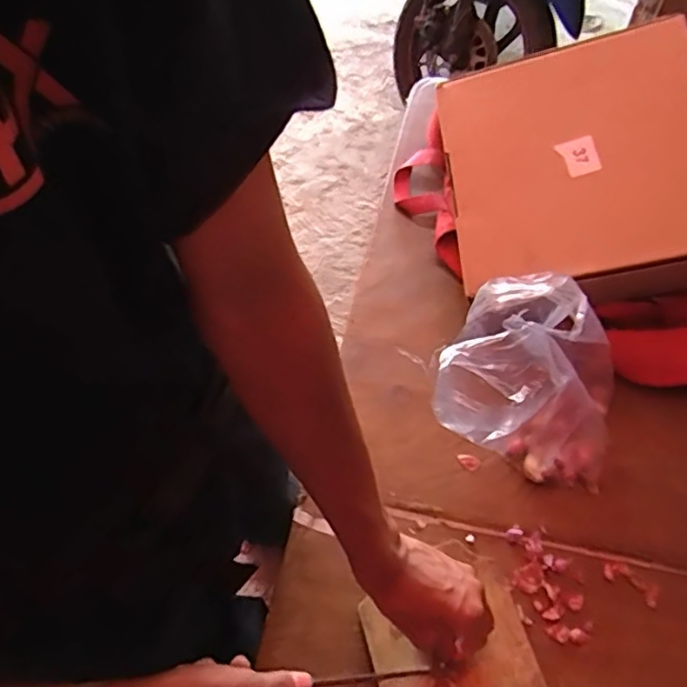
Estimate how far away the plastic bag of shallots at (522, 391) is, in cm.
55.0
